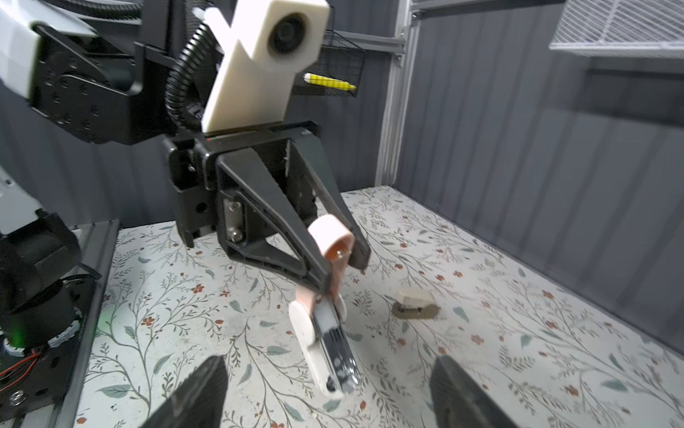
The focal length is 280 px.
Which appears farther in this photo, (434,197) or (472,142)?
(434,197)

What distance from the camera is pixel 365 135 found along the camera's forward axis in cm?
85.4

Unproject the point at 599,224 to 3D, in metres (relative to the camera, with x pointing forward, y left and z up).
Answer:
(0.499, -0.439, -0.017)

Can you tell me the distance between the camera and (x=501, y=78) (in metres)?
0.598

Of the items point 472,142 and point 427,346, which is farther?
point 472,142

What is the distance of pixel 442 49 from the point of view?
70.6 centimetres

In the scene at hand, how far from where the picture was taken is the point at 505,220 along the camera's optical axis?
639 mm

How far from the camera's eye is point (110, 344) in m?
0.345

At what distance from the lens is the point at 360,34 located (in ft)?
2.322

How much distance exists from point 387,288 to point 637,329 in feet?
1.337

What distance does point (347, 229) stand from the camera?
0.458 feet

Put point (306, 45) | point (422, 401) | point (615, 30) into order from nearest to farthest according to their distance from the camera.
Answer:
1. point (306, 45)
2. point (422, 401)
3. point (615, 30)

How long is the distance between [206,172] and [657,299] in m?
0.652

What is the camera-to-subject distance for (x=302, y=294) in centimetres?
16.2

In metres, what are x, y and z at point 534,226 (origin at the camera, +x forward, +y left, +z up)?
(0.590, -0.391, -0.024)

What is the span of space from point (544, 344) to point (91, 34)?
0.607 m

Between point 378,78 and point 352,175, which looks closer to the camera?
point 378,78

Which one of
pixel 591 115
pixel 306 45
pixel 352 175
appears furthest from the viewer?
pixel 352 175

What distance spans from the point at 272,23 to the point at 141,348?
0.397 metres

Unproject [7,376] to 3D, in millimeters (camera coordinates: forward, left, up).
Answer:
(288, 359, -164)

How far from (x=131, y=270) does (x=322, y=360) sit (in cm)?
45.5

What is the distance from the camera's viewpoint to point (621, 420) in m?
0.329

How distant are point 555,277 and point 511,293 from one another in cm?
14.6
